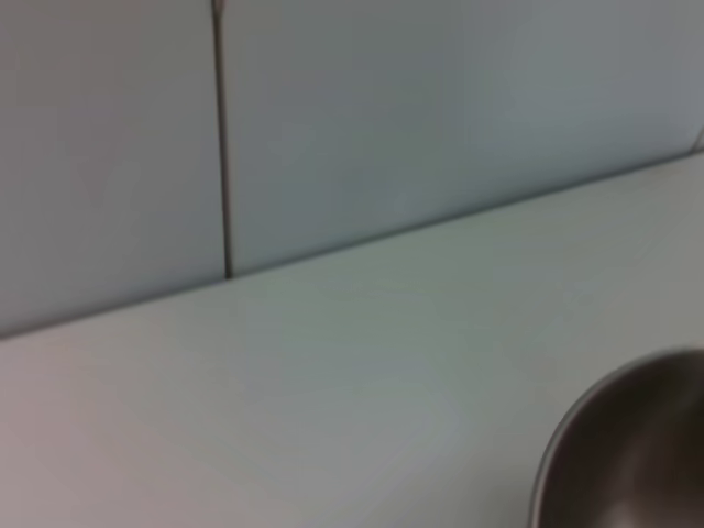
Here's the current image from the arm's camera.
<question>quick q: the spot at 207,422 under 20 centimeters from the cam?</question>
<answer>No</answer>
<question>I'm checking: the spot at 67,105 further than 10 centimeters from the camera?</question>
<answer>Yes</answer>
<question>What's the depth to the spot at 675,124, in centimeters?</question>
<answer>51.1 centimeters</answer>
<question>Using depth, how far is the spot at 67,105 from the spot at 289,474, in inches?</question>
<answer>7.2 inches</answer>
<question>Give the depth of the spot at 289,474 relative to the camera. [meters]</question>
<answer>0.296 meters</answer>
